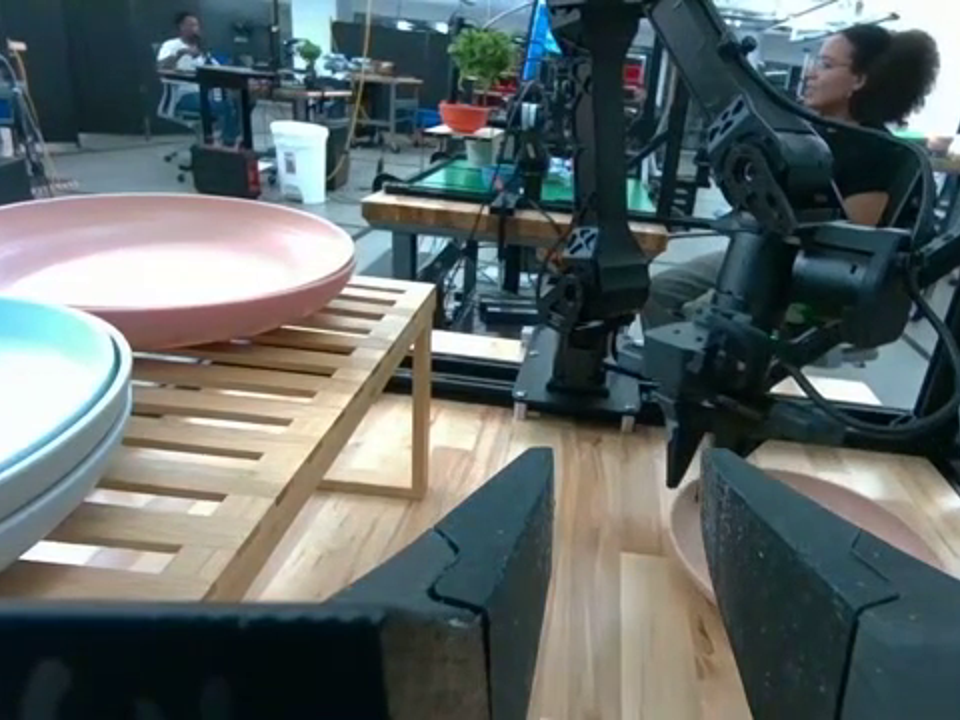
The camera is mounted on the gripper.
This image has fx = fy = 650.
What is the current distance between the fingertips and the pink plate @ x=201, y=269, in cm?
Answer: Around 34.7 centimetres to the pink plate @ x=201, y=269.
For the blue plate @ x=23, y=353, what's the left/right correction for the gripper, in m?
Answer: Should be 0.209 metres to the left.
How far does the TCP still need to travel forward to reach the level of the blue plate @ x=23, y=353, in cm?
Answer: Close to 12.0 centimetres.
